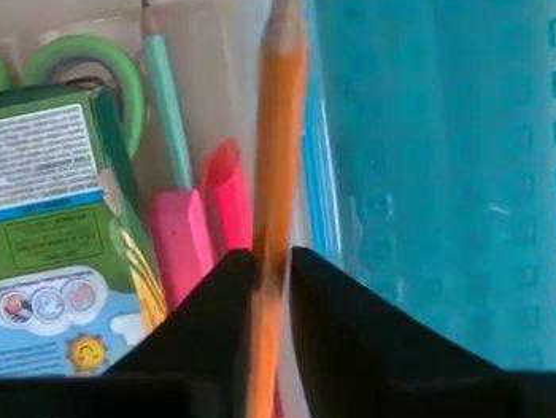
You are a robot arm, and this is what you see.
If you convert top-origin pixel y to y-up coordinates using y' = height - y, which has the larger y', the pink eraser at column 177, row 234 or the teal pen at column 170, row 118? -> The teal pen
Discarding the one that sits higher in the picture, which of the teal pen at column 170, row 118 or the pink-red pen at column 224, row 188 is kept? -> The pink-red pen
